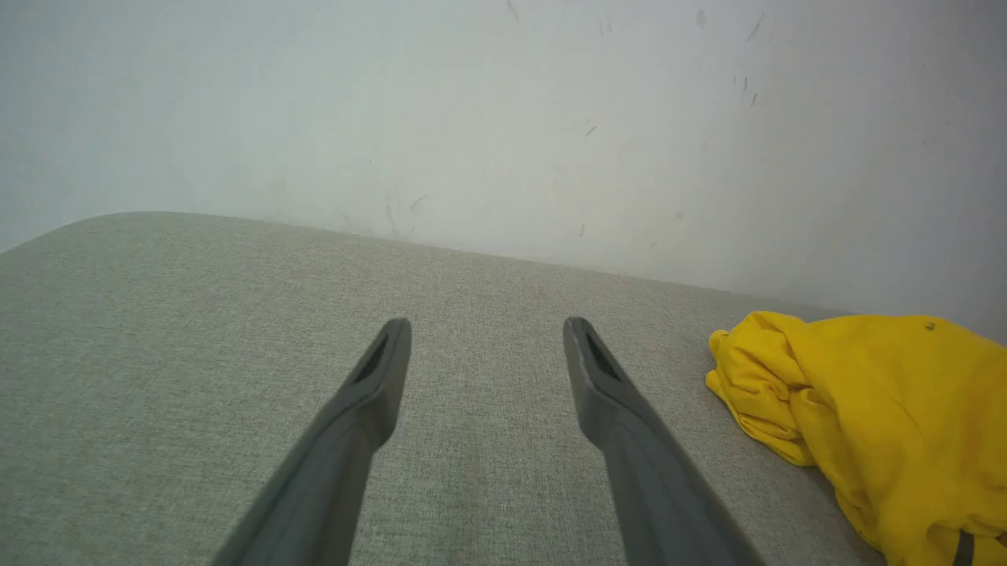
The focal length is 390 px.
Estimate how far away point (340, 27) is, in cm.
40.6
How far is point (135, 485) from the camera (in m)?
0.152
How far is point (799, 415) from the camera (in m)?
0.207
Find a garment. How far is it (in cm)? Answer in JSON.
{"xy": [868, 394], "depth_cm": 18.3}
